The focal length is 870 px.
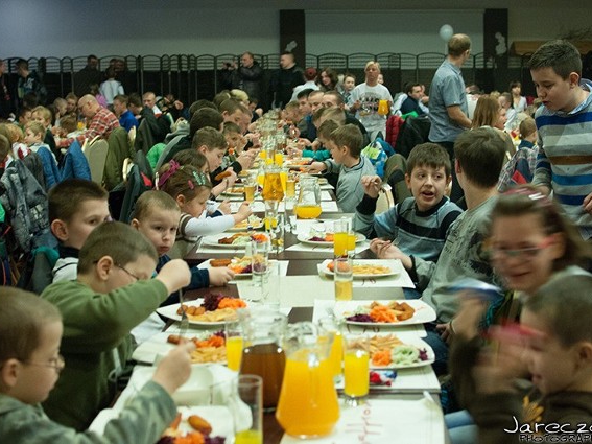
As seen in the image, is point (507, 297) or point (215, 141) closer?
point (507, 297)

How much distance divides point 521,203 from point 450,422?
26.3 inches

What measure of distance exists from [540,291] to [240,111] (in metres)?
6.03

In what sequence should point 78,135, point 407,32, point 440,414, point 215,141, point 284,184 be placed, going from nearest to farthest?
point 440,414, point 284,184, point 215,141, point 78,135, point 407,32

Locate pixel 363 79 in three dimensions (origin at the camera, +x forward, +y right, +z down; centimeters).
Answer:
(1652, 128, -268)

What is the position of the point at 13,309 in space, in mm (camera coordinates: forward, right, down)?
(1686, -548, 170)

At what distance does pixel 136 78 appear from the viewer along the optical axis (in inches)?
645

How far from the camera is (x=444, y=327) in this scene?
2.89 metres

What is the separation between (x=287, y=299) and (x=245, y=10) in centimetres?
1537

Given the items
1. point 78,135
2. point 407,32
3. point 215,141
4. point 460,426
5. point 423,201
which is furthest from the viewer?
point 407,32

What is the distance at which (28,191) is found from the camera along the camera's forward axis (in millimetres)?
5427

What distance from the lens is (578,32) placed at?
57.2 ft

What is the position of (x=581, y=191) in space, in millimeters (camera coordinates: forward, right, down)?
(3725, 1211, -129)

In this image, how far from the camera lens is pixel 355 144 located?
5575mm

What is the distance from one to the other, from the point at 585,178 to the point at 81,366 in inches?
94.7

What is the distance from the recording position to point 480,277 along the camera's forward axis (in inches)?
118

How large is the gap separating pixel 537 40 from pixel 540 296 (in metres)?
16.8

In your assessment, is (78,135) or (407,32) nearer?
(78,135)

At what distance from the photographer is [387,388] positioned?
202 centimetres

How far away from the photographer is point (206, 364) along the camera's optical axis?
2144 mm

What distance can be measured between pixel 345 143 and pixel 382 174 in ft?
3.19

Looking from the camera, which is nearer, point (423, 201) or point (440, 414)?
point (440, 414)

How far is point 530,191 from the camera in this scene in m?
2.29
